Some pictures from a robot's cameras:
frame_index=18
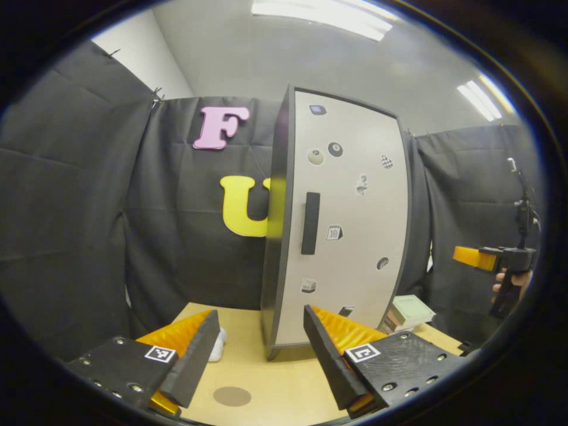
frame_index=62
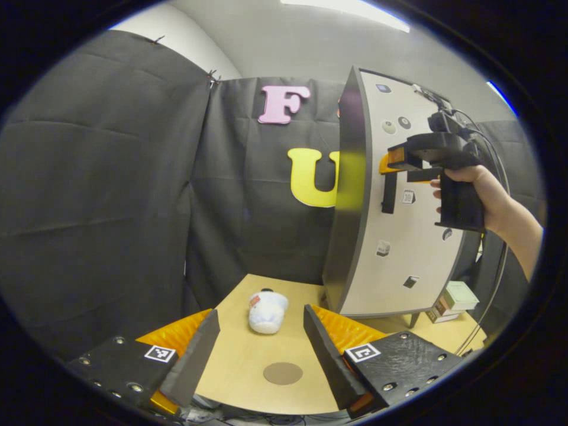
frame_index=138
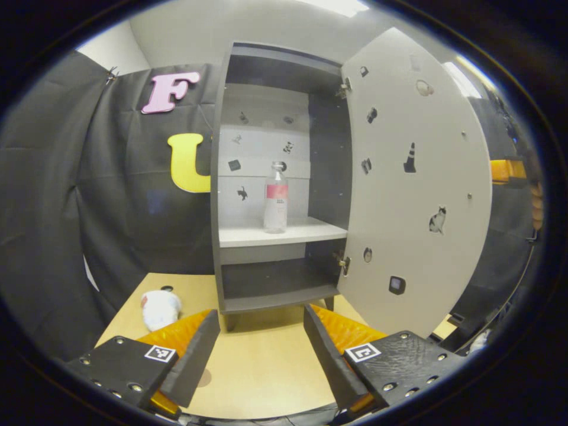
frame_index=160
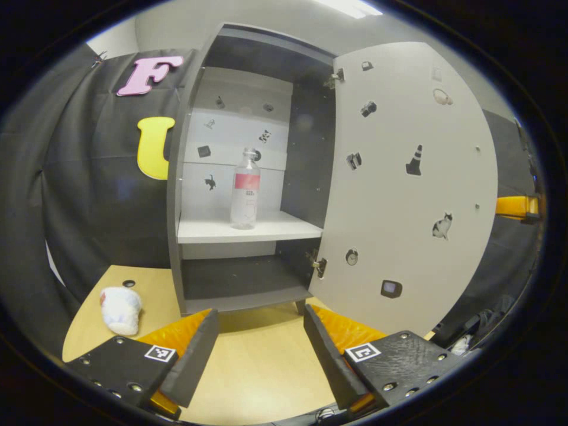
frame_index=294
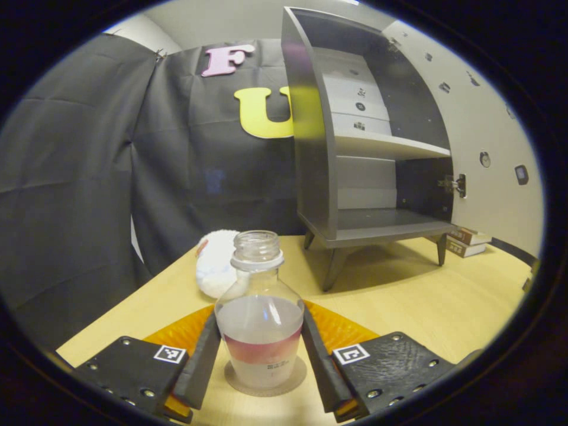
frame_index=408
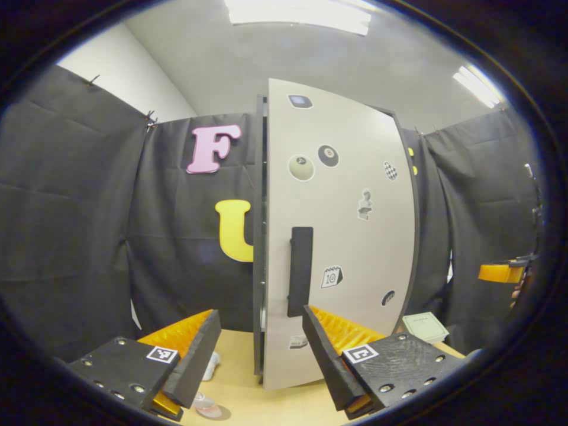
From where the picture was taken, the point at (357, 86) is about 64.1 in away.
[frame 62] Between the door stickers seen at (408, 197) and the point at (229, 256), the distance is 33.8 in.
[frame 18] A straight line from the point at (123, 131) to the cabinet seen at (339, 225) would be 43.5 in long.
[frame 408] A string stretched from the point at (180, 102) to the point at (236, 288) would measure 100.3 in.
